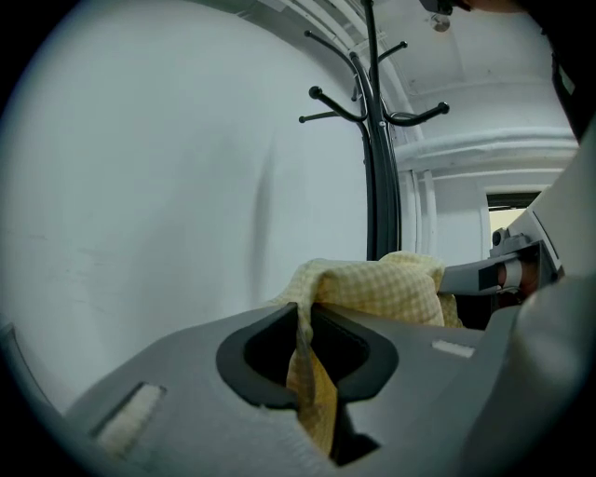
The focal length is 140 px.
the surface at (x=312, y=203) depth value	26.5 in
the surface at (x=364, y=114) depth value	7.6 in
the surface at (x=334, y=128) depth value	33.3 in
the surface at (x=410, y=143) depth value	36.8 in
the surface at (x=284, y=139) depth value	22.5 in
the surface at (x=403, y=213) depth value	53.6 in
